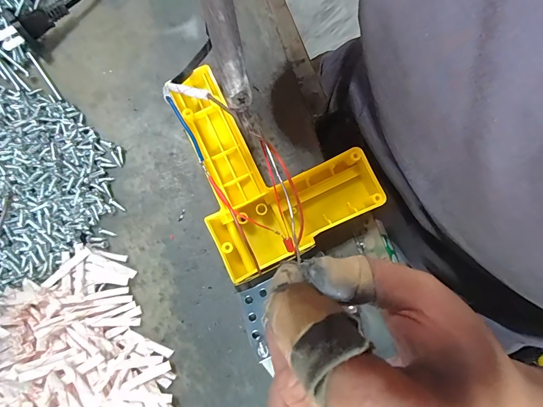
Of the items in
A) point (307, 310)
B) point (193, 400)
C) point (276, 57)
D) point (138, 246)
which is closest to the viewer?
point (307, 310)

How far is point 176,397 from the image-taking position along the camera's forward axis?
0.733 feet

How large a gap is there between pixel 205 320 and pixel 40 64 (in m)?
0.26

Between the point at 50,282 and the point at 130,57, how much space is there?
193mm

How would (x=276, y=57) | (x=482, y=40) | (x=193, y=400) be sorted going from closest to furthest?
1. (x=482, y=40)
2. (x=193, y=400)
3. (x=276, y=57)

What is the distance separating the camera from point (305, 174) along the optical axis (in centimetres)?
23.3

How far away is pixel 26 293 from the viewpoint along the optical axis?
0.22 meters

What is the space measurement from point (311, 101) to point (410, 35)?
85 millimetres

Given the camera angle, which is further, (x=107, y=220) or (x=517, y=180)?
(x=107, y=220)

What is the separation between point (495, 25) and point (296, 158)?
0.466 ft

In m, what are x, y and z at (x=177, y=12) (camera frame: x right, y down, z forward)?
(-0.084, -0.170, 0.293)

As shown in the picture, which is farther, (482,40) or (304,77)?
(304,77)

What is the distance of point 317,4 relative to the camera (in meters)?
1.22

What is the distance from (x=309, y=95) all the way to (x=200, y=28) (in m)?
0.11

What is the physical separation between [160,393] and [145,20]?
0.990 feet

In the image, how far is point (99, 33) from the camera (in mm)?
293

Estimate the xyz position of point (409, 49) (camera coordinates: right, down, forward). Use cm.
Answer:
(8.4, -9.4, 20.1)

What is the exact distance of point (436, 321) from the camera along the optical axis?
129mm

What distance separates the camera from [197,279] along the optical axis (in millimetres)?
240

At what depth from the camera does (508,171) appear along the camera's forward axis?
17.1 centimetres

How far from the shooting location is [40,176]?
24.1 centimetres

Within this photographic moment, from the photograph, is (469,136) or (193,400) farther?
(193,400)

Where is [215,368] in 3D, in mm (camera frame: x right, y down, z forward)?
(-39, 113, 228)
